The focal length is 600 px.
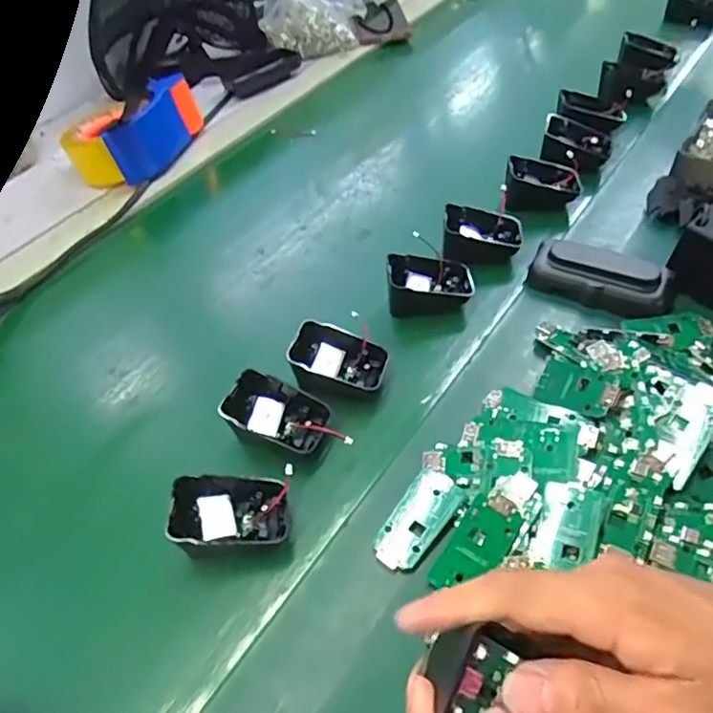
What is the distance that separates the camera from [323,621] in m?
0.328

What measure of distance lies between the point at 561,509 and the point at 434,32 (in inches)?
37.79

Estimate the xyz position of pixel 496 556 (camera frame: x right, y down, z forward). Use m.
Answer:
(0.078, 0.112, 0.335)

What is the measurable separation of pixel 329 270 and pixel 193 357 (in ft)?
1.256

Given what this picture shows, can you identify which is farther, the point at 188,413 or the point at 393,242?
the point at 188,413

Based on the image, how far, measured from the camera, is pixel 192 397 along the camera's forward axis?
3.006 feet

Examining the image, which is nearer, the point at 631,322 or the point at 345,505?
the point at 345,505

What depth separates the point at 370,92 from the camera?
88.7 cm

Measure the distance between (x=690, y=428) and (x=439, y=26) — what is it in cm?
90.9

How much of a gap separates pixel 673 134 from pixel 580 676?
616 mm

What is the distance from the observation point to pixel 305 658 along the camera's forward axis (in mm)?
315

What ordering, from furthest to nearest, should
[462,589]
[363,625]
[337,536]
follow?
[337,536]
[363,625]
[462,589]

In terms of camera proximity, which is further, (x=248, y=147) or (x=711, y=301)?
(x=248, y=147)

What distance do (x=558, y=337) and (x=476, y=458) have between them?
12.6 cm

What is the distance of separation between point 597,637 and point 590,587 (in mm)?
17

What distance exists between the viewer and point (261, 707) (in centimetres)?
30.1

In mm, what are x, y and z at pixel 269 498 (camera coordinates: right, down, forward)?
(-55, 89, 378)

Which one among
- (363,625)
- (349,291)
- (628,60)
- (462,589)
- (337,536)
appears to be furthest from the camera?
(628,60)

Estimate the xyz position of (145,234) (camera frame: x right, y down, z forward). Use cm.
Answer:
(-25.9, -15.0, 73.8)

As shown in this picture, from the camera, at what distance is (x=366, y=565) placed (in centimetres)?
34.6

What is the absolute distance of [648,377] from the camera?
1.225 ft

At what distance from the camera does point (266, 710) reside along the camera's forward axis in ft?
0.984

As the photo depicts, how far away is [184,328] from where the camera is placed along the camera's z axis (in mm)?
836
